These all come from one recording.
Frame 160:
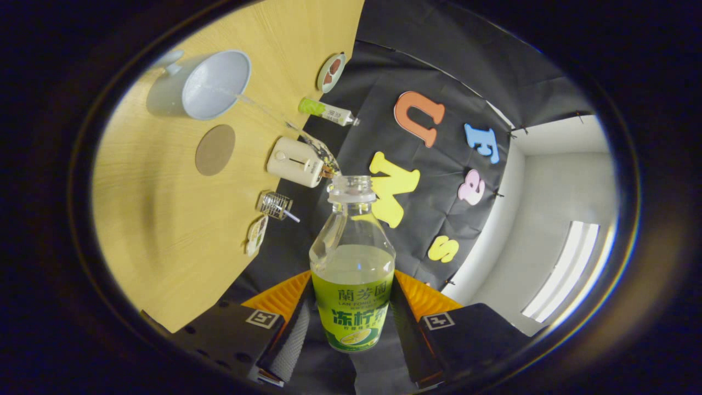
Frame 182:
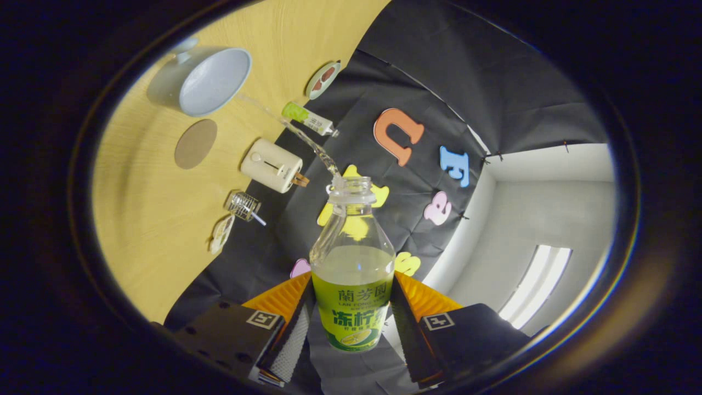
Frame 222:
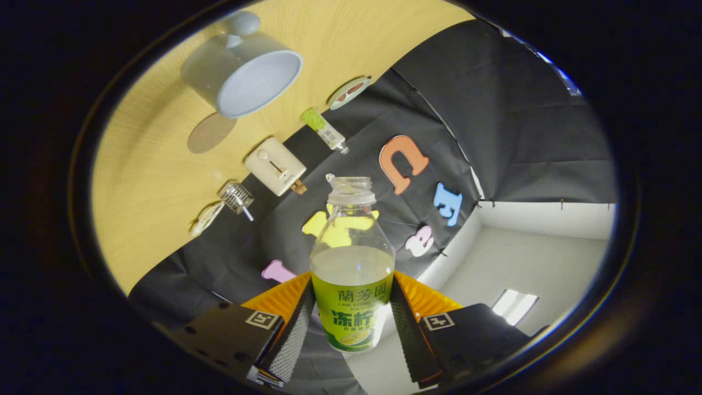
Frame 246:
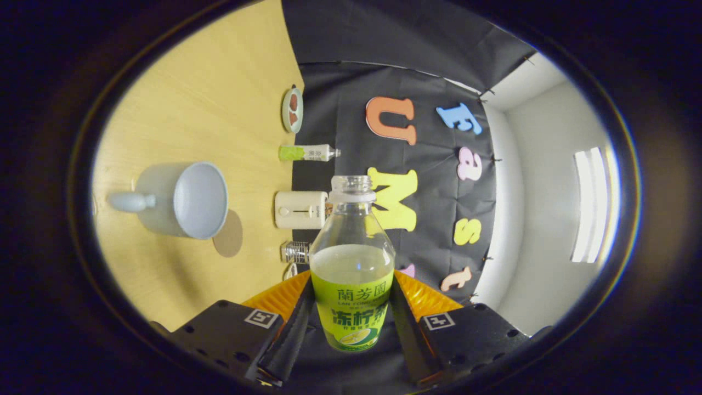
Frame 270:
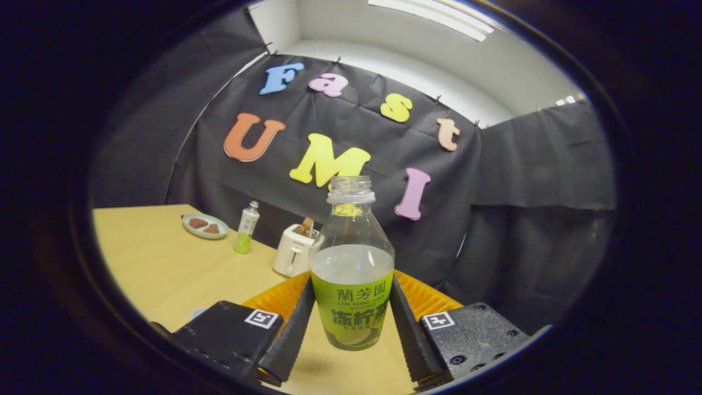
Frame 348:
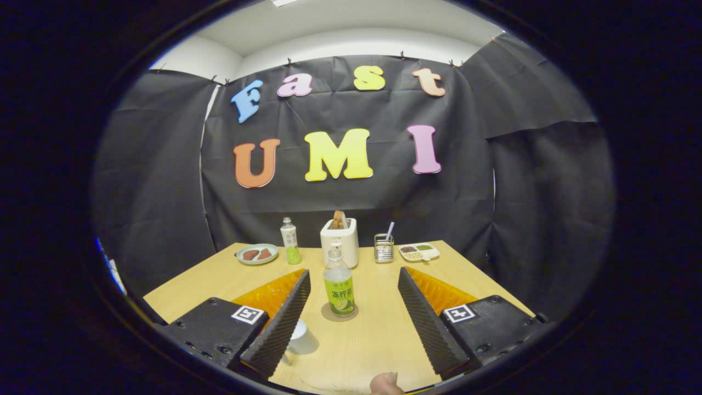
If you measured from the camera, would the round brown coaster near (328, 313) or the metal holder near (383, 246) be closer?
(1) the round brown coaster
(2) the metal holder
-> 1
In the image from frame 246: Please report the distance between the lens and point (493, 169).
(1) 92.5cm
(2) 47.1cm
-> 1
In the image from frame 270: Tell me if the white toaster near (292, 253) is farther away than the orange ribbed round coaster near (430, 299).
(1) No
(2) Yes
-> 2
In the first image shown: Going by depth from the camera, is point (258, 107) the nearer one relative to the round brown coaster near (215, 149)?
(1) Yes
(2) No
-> 2
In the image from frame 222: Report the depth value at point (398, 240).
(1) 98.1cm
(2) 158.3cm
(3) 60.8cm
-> 1
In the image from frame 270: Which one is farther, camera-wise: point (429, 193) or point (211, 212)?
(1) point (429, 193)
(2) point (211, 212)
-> 1
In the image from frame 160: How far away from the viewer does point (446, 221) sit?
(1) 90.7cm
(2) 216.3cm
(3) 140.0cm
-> 1
